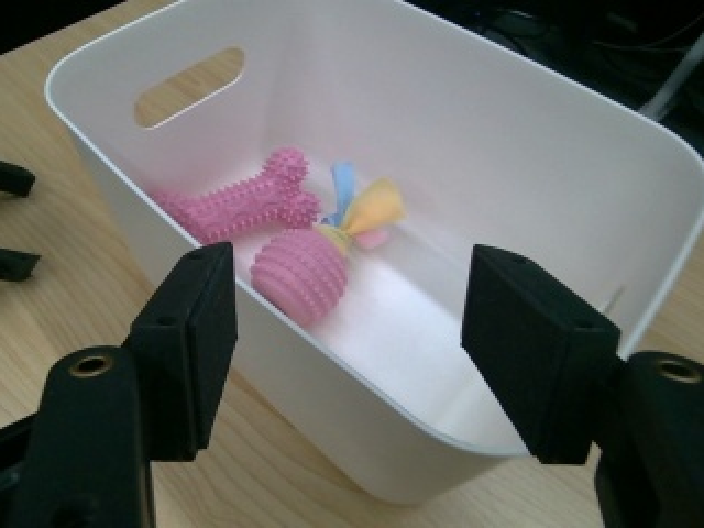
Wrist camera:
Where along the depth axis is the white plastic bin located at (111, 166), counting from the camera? 17.8 centimeters
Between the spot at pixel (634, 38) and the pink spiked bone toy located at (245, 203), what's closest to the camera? the pink spiked bone toy located at (245, 203)
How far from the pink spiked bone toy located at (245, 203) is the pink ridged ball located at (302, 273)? 7.1 centimeters
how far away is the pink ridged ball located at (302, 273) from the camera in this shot 27.4 centimeters
